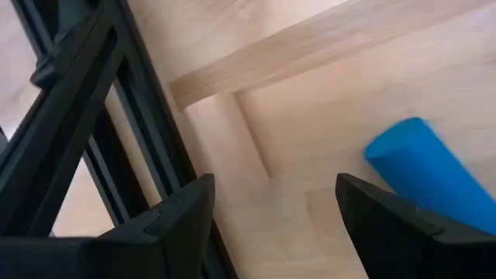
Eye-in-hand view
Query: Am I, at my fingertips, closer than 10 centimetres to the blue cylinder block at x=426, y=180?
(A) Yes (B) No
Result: (A) Yes
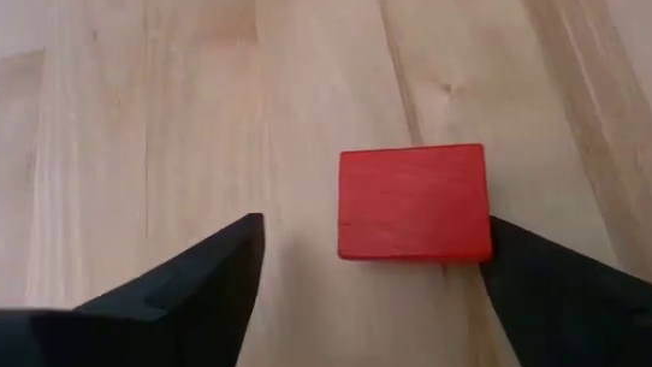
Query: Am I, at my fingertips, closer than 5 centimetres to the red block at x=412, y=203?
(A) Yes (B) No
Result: (A) Yes
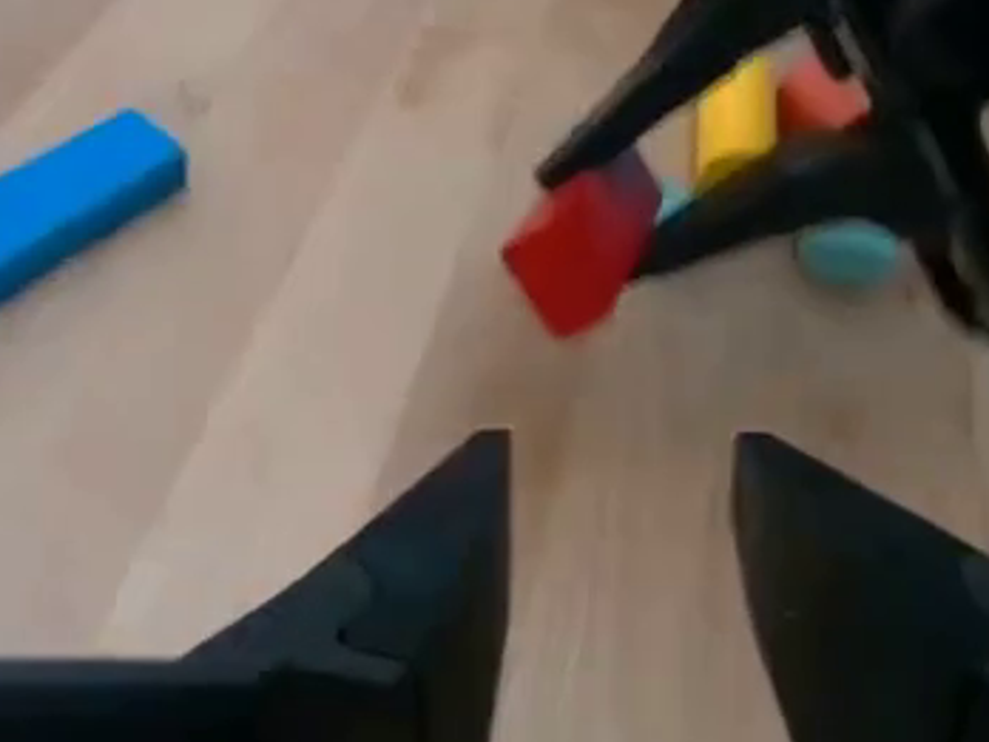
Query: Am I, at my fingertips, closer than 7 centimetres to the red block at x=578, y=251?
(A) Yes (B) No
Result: (B) No
